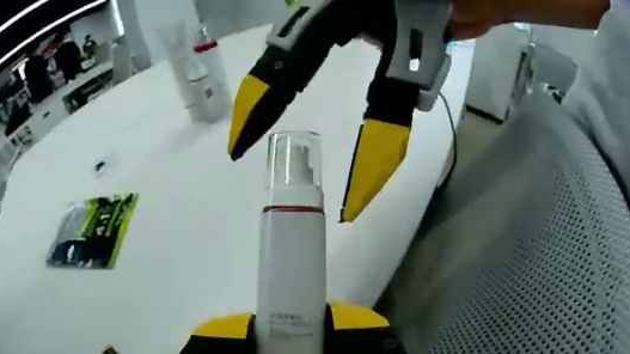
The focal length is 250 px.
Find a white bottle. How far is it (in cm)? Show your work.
Position in the image: (293, 233)
Edges: (260, 263), (326, 266)
Apparent size = √((326 - 260)² + (266 - 263)²) = 66 px
Real size ≈ 2.6 cm
Depth = focal length × real size / apparent size = 250 × 2.6 / 66 = 9.8 cm
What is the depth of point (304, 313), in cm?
8.8
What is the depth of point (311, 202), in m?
0.11
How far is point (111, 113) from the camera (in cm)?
56.9
